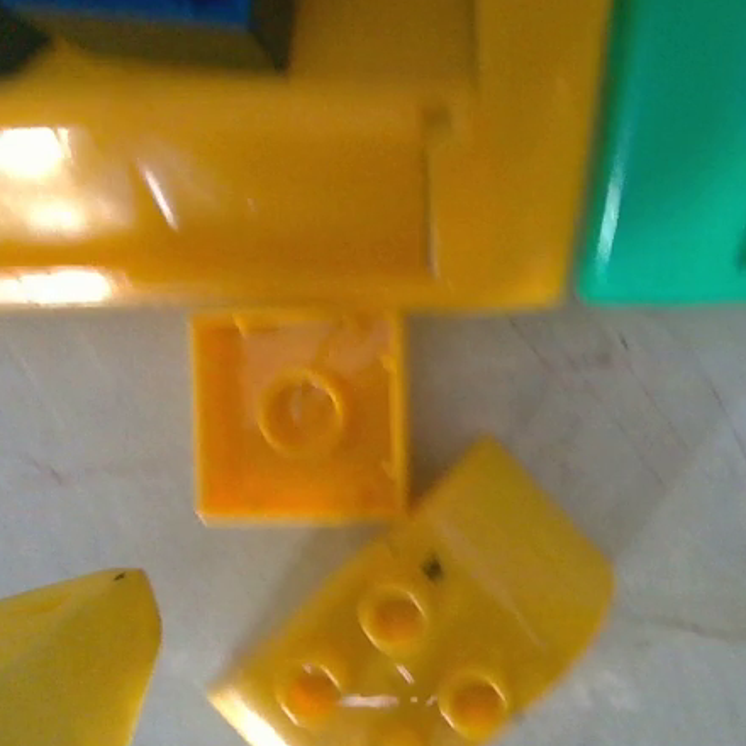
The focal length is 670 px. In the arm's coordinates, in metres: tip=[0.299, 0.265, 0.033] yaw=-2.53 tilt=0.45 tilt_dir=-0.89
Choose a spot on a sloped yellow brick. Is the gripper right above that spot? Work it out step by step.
Sloped yellow brick: at (423, 628)
Where the gripper would land: (467, 599)
Gap right in the picture: about -0.006 m
Gap up in the picture: about -0.004 m
Picture right, in the arm's axes = (cos(yaw), sin(yaw)) = (cos(-2.53), sin(-2.53)) = (-0.819, -0.574)
Picture up, in the arm's axes = (-sin(yaw), cos(yaw)) = (0.574, -0.819)
Move = gap right * picture right + gap up * picture up = -0.006 * (-0.819, -0.574) + (-0.004) * (0.574, -0.819) = (0.003, 0.007) m
New position = tip + move = (0.299, 0.265) + (0.003, 0.007) = (0.302, 0.272) m
Distance to move = sqrt(0.003^2 + 0.007^2) = 0.008 m
Lined up (within 0.02 m)? 0.008 < 0.02, so yes
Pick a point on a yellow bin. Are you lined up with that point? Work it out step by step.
Yellow bin: at (261, 195)
Where the gripper would land: (467, 599)
Gap right in the picture: about -0.020 m
Gap up in the picture: about 0.052 m
Picture right, in the arm's axes = (cos(yaw), sin(yaw)) = (cos(-2.53), sin(-2.53)) = (-0.819, -0.574)
Picture up, in the arm's axes = (-sin(yaw), cos(yaw)) = (0.574, -0.819)
Move = gap right * picture right + gap up * picture up = -0.020 * (-0.819, -0.574) + 0.052 * (0.574, -0.819) = (0.046, -0.031) m
New position = tip + move = (0.299, 0.265) + (0.046, -0.031) = (0.345, 0.234) m
Distance to move = sqrt(0.046^2 + (-0.031)^2) = 0.055 m
Lined up (within 0.02 m)? 0.055 >= 0.02, so no
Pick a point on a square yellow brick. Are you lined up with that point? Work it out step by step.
Square yellow brick: at (299, 419)
Where the gripper would land: (467, 599)
Gap right in the picture: about -0.026 m
Gap up in the picture: about 0.024 m
Picture right, in the arm's axes = (cos(yaw), sin(yaw)) = (cos(-2.53), sin(-2.53)) = (-0.819, -0.574)
Picture up, in the arm's axes = (-sin(yaw), cos(yaw)) = (0.574, -0.819)
Move = gap right * picture right + gap up * picture up = -0.026 * (-0.819, -0.574) + 0.024 * (0.574, -0.819) = (0.035, -0.005) m
New position = tip + move = (0.299, 0.265) + (0.035, -0.005) = (0.334, 0.260) m
Distance to move = sqrt(0.035^2 + (-0.005)^2) = 0.035 m
Lined up (within 0.02 m)? 0.035 >= 0.02, so no
